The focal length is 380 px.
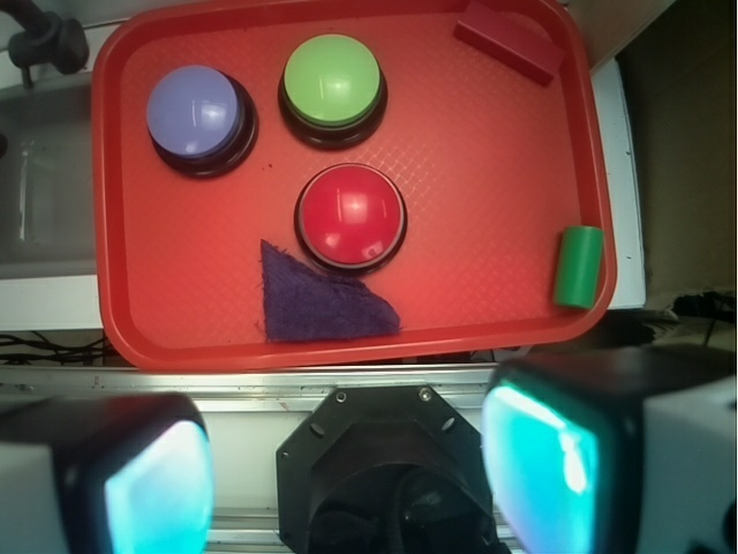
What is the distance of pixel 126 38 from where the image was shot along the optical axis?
0.312 meters

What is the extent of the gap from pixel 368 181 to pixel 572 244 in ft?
0.555

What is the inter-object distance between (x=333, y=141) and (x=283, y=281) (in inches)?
4.73

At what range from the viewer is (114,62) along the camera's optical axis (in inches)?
12.35

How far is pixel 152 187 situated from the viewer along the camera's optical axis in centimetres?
31.5

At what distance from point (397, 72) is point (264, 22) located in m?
0.124

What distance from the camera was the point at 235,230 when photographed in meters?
0.314

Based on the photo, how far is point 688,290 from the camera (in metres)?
0.279

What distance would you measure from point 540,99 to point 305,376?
0.311 meters

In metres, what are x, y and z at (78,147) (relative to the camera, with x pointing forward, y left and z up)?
(0.323, 0.243, 0.121)

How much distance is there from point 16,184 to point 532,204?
46.2 centimetres

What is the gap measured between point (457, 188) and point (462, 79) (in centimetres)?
9.8

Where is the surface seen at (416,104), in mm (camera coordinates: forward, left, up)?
(320, -57, 152)

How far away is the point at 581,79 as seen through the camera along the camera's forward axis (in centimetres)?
30.4

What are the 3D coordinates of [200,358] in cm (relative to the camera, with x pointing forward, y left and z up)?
(30.0, 12.0, -6.0)

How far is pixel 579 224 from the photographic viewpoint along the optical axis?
317 millimetres

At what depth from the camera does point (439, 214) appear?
0.316 m

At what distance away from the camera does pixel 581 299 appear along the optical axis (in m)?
0.288
